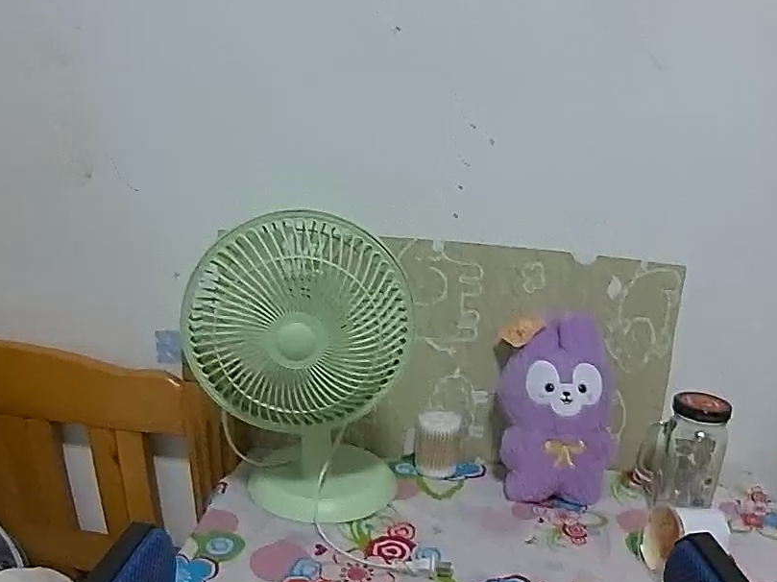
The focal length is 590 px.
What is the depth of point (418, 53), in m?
0.64
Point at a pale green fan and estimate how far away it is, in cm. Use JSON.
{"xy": [295, 318], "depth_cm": 50.5}
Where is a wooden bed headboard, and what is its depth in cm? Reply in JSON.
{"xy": [7, 400], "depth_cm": 72.3}
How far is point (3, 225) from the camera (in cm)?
69.0
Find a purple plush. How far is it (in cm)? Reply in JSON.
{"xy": [556, 383], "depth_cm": 66.4}
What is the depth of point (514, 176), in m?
0.68
